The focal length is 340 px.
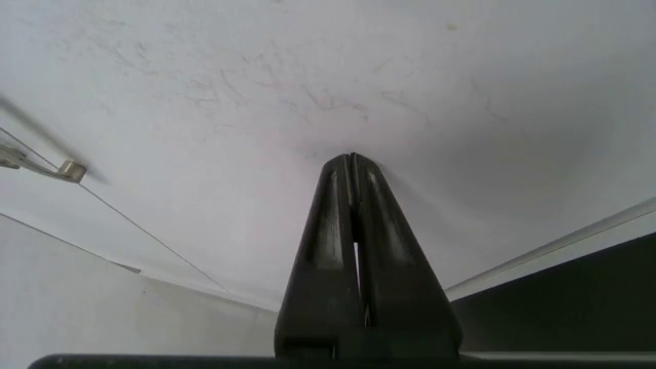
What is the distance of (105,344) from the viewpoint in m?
0.738
